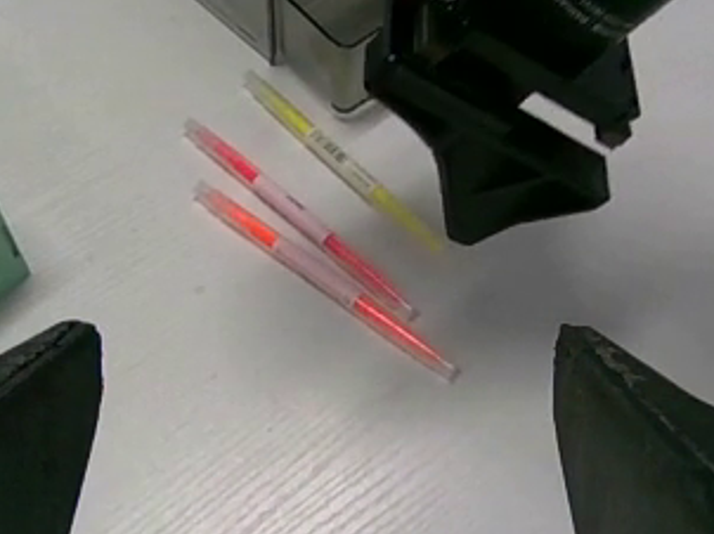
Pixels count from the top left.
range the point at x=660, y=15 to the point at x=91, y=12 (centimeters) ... 32
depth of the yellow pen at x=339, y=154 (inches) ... 18
